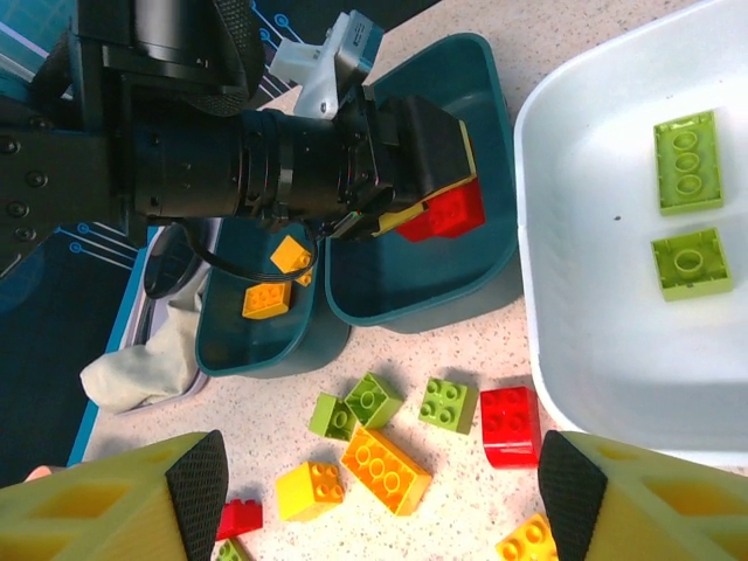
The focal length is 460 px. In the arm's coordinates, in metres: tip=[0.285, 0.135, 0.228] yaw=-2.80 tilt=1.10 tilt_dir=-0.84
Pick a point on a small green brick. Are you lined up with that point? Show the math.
Small green brick: at (448, 408)
Spot straight below the gripper: (625, 506)
Error right in the picture ~ -0.092 m
Error up in the picture ~ 0.064 m
Picture right, in the arm's axes = (cos(yaw), sin(yaw)) = (cos(-2.80), sin(-2.80)) = (-0.942, -0.335)
Picture up, in the arm's axes = (-sin(yaw), cos(yaw)) = (0.335, -0.942)
Move = error right * picture right + error up * picture up = -0.092 * (-0.942, -0.335) + 0.064 * (0.335, -0.942) = (0.108, -0.029) m
Goal = tip + move = (0.285, 0.135) + (0.108, -0.029) = (0.393, 0.106) m
Length of the move = sqrt(0.108**2 + (-0.029)**2) = 0.112 m
Lined up (within 0.02 m)? 0.112 >= 0.02, so no
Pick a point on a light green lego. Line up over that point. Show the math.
Light green lego: at (372, 400)
Spot straight below the gripper: (625, 506)
Error right in the picture ~ -0.162 m
Error up in the picture ~ 0.083 m
Picture right, in the arm's axes = (cos(yaw), sin(yaw)) = (cos(-2.80), sin(-2.80)) = (-0.942, -0.335)
Picture up, in the arm's axes = (-sin(yaw), cos(yaw)) = (0.335, -0.942)
Move = error right * picture right + error up * picture up = -0.162 * (-0.942, -0.335) + 0.083 * (0.335, -0.942) = (0.180, -0.024) m
Goal = tip + move = (0.285, 0.135) + (0.180, -0.024) = (0.465, 0.111) m
Length of the move = sqrt(0.180**2 + (-0.024)**2) = 0.182 m
Lined up before the move (within 0.02 m)? 0.182 >= 0.02, so no
